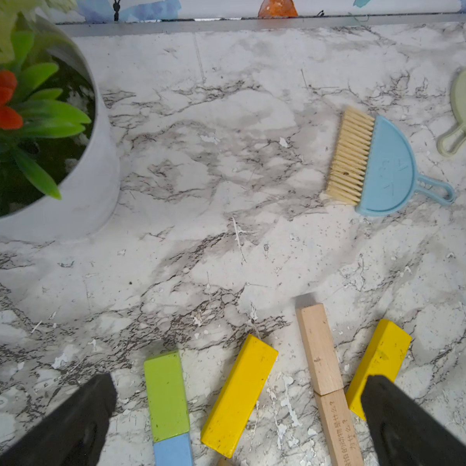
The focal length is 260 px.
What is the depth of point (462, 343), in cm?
29.3
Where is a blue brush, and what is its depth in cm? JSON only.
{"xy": [374, 175], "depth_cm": 30.5}
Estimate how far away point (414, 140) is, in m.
0.33
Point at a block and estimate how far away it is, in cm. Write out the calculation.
Pixel: (223, 428)
Opposite edges: (222, 388), (255, 403)
Size in the image = √((255 − 222)² + (403 − 388)²) = 36 px
Physical size ≈ 3.2 cm
Depth = focal length × physical size ÷ size in the image = 260 × 3.2 ÷ 36 = 23.1 cm
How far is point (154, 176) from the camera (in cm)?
26.9
